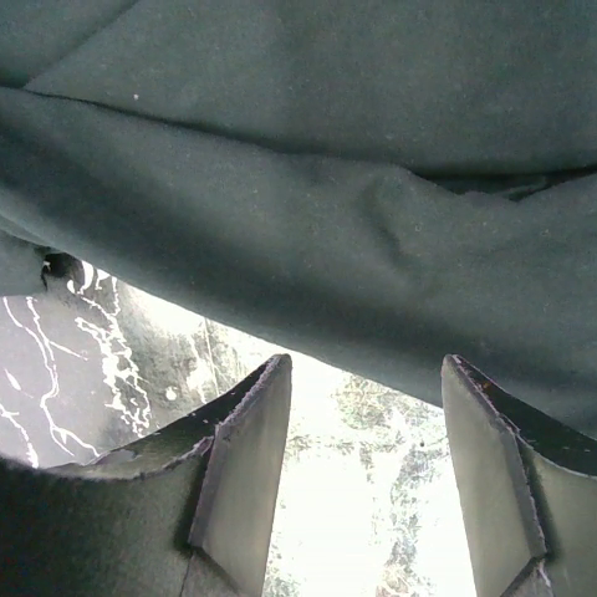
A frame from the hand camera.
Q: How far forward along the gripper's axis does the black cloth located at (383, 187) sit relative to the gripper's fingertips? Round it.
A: 3 inches.
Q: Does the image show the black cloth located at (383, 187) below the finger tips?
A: No.
